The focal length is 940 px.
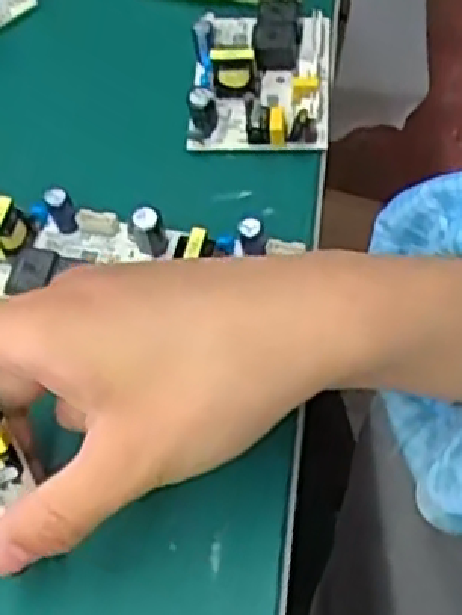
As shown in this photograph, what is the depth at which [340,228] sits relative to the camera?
1.209 m

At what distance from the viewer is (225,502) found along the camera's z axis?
33.8 cm

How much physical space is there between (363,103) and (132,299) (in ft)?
1.477

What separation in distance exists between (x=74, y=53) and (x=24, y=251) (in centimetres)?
15.3

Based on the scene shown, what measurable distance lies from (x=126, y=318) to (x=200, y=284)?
0.025 meters

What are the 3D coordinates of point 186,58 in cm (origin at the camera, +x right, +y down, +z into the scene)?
(-2.3, -12.6, 46.9)

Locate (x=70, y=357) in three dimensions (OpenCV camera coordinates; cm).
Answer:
(-4.7, 1.4, 28.4)

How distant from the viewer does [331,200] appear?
118.8 centimetres

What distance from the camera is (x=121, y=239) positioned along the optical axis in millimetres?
394

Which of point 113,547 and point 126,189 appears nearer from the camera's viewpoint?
point 113,547

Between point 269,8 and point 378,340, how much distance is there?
219 millimetres

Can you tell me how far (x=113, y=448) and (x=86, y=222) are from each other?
14.0cm

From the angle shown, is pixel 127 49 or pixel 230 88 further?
pixel 127 49

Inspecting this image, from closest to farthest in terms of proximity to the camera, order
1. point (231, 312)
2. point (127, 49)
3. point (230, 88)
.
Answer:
point (231, 312), point (230, 88), point (127, 49)

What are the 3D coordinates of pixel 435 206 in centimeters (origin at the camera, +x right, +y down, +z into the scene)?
(7.2, -3.6, 32.6)

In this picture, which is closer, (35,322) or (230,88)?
(35,322)

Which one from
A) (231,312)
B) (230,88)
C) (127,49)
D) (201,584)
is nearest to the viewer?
(231,312)

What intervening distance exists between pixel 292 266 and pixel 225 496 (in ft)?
0.303

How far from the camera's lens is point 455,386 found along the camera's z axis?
0.306 meters

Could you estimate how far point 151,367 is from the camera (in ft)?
0.916

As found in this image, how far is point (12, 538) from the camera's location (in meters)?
0.297

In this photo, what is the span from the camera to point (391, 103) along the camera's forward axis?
0.696m

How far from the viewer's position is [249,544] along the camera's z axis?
0.333 m
